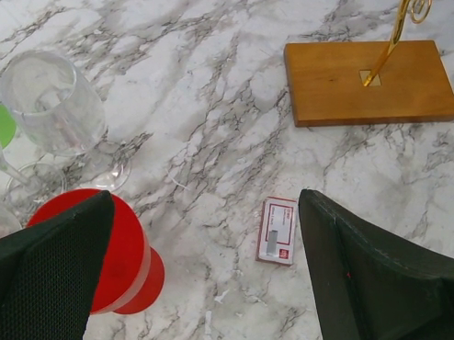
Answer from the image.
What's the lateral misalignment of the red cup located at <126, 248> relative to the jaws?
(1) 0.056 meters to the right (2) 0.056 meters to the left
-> 2
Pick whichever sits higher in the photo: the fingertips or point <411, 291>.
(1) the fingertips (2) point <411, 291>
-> 1
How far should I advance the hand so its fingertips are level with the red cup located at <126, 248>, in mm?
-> 22 millimeters.
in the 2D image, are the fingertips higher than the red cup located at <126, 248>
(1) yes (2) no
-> 1
